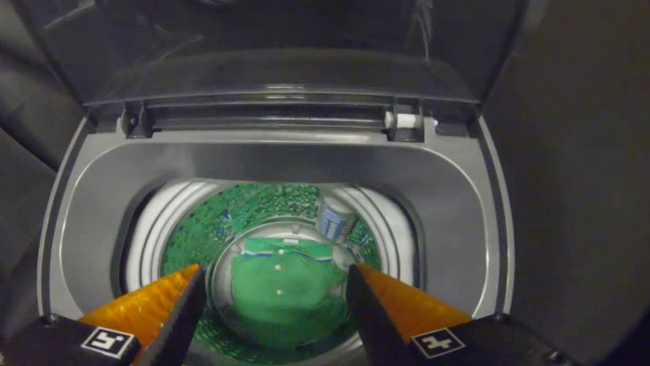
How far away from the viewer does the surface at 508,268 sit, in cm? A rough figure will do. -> 16
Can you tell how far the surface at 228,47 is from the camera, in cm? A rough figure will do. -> 16
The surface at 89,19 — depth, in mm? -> 114
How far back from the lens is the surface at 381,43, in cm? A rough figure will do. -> 17
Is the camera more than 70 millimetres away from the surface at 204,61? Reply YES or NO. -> YES
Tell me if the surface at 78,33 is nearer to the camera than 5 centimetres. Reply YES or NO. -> NO
